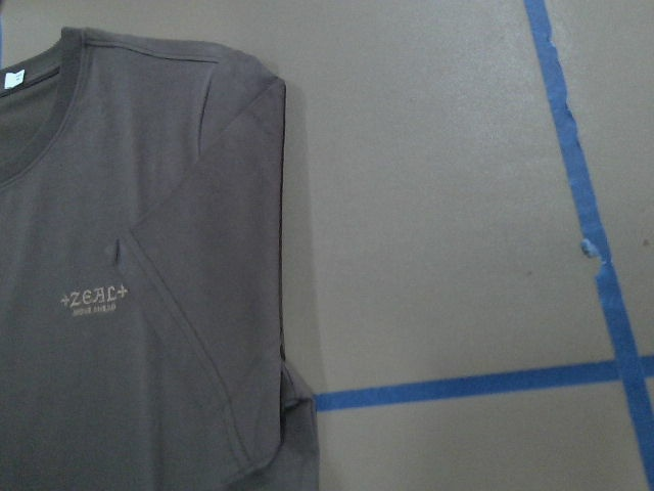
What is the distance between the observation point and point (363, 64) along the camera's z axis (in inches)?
11.45

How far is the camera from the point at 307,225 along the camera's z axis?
28.4 cm

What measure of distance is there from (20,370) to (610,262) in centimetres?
37.2

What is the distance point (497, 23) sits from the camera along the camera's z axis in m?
0.270

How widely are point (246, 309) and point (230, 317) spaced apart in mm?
12

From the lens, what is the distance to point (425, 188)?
266mm

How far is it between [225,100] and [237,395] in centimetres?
18.7

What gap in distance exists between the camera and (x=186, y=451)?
0.277 m

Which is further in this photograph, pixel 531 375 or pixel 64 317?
pixel 64 317

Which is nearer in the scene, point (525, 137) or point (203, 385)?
point (525, 137)

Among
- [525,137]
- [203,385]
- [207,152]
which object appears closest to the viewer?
[525,137]

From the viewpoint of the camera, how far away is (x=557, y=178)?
246 millimetres

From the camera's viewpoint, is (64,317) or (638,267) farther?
(64,317)

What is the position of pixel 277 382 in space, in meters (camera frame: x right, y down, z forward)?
(-0.028, 0.077, 0.263)

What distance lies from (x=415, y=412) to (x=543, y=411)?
62 millimetres

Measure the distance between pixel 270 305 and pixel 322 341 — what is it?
0.123ft

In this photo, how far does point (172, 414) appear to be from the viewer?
0.284 m

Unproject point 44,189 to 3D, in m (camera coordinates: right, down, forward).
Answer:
(-0.210, -0.040, 0.349)

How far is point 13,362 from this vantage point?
329mm

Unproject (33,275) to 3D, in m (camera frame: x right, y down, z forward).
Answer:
(-0.211, 0.023, 0.338)

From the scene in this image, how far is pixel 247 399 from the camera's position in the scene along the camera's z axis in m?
0.267

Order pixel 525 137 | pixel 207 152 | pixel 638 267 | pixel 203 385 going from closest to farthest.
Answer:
pixel 638 267 < pixel 525 137 < pixel 203 385 < pixel 207 152

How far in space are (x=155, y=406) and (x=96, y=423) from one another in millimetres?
46
